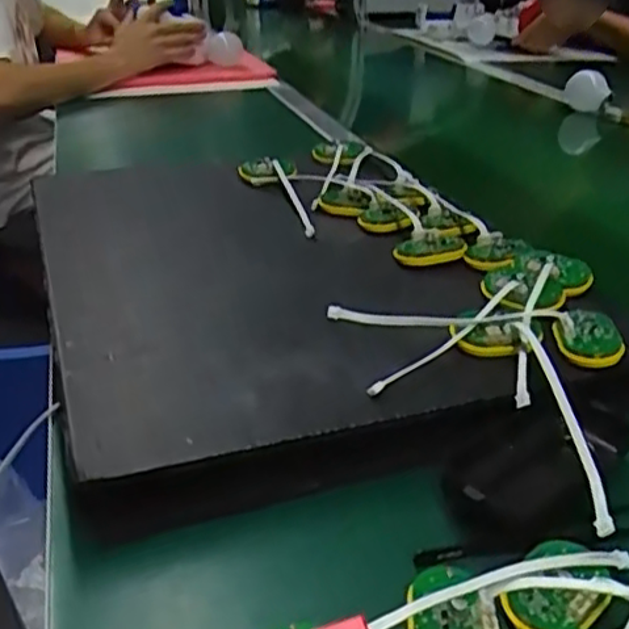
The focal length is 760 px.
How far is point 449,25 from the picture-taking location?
1570 mm

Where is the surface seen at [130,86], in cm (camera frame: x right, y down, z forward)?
(-28.3, -35.2, 116.0)

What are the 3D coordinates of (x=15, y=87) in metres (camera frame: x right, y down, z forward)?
(-0.429, -0.326, 1.077)

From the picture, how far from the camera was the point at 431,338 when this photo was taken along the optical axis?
44.3cm

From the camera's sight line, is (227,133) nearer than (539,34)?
Yes

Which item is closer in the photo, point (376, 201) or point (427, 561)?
point (427, 561)

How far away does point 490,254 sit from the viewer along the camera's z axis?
0.549m

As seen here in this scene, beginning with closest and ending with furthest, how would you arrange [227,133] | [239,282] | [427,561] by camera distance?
[427,561] → [239,282] → [227,133]

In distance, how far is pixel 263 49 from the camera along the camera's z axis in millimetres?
1974

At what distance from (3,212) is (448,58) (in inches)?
38.06

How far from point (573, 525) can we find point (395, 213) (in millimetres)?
319

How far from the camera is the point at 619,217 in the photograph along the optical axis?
4.142 ft

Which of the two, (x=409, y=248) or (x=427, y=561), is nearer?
(x=427, y=561)

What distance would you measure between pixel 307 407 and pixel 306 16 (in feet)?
5.613

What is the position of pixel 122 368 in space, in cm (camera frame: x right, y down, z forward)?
(-11.0, 3.1, 43.5)

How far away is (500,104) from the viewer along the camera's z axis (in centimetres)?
159.8

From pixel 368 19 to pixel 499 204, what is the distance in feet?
1.760

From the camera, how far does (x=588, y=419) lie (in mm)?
407

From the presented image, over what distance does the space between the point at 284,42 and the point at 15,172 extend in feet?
3.087

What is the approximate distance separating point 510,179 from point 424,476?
1279 mm

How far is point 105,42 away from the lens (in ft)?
3.972

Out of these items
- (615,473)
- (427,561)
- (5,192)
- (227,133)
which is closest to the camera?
(427,561)

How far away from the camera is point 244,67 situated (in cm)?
116.7
